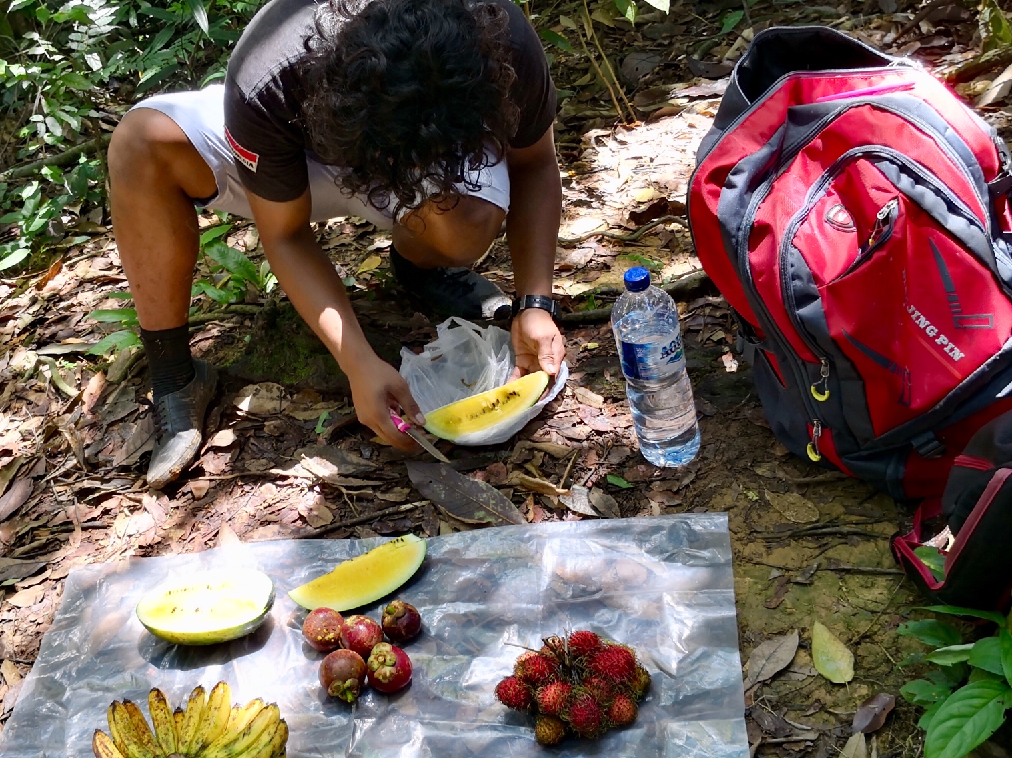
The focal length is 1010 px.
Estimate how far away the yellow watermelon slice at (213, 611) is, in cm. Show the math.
Edges: (139, 619), (274, 594)
True span ~ 32.8 cm
Span in pixels = sqrt((274 - 139)**2 + (619 - 594)**2) = 137 px
Distance = focal length * true span / span in pixels = 1010 * 32.8 / 137 = 241.8 cm
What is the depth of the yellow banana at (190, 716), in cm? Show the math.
Edges: (197, 686), (186, 754)
True span ~ 14.5 cm
Span in pixels = sqrt((197 - 186)**2 + (754 - 686)**2) = 69 px
Distance = focal length * true span / span in pixels = 1010 * 14.5 / 69 = 212.2 cm
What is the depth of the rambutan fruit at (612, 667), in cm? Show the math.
Edges: (587, 664), (637, 664)
True span ~ 10.0 cm
Span in pixels = 637 - 587 = 50 px
Distance = focal length * true span / span in pixels = 1010 * 10.0 / 50 = 202.0 cm
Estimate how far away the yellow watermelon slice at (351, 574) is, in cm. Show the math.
Edges: (294, 602), (426, 544)
True span ~ 35.2 cm
Span in pixels = sqrt((426 - 294)**2 + (602 - 544)**2) = 144 px
Distance = focal length * true span / span in pixels = 1010 * 35.2 / 144 = 246.9 cm
